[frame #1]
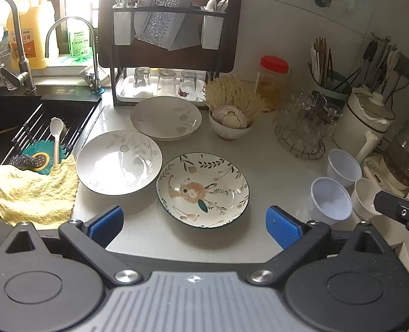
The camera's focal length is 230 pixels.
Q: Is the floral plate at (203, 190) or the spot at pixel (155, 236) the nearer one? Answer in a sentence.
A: When the floral plate at (203, 190) and the spot at pixel (155, 236) are compared by distance to the camera, the closer is the spot at pixel (155, 236).
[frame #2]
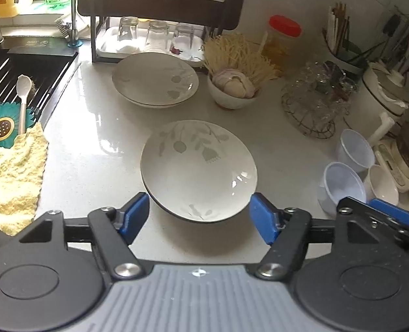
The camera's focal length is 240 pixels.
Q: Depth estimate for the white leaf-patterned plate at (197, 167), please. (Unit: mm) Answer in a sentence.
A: The distance from the camera to the white leaf-patterned plate at (197, 167) is 407mm.
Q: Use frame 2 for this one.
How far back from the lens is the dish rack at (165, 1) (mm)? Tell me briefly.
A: The depth at the dish rack at (165, 1) is 455mm.
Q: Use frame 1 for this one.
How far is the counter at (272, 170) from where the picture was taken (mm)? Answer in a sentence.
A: The counter at (272, 170) has a depth from the camera of 545mm.
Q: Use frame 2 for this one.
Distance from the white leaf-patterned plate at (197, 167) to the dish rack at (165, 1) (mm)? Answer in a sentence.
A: In the real scene, the dish rack at (165, 1) and the white leaf-patterned plate at (197, 167) are separated by 382mm, point to point.
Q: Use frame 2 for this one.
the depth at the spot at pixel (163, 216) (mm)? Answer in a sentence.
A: The spot at pixel (163, 216) lies at roughly 358mm from the camera.
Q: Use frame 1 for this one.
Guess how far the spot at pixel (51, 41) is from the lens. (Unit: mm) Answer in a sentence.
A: The spot at pixel (51, 41) has a depth from the camera of 637mm.
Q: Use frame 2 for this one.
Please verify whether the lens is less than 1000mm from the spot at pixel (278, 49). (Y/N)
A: Y
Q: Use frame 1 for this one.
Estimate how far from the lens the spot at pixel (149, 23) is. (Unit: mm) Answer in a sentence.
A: From the lens, the spot at pixel (149, 23) is about 463mm away.
